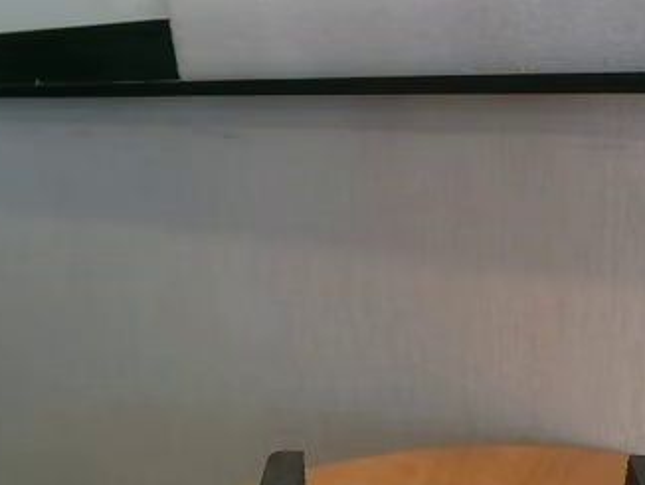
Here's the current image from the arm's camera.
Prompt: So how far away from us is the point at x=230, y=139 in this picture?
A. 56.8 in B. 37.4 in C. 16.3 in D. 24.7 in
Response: D. 24.7 in

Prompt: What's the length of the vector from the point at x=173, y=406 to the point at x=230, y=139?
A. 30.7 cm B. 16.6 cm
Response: A. 30.7 cm

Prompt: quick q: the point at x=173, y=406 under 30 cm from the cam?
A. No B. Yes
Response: A. No

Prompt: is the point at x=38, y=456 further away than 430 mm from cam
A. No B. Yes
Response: B. Yes

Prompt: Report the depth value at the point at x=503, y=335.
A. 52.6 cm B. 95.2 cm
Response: A. 52.6 cm

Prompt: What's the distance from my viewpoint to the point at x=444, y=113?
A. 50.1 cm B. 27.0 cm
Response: A. 50.1 cm

